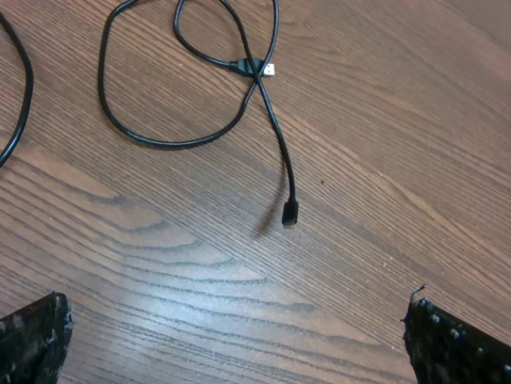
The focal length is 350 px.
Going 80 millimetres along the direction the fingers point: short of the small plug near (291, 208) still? yep
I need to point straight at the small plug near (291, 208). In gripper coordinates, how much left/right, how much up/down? You'd move 39 millimetres right and 62 millimetres down.
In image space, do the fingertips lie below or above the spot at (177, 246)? In the frame, the fingertips are below the spot at (177, 246).
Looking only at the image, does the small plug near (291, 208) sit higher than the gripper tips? Yep.
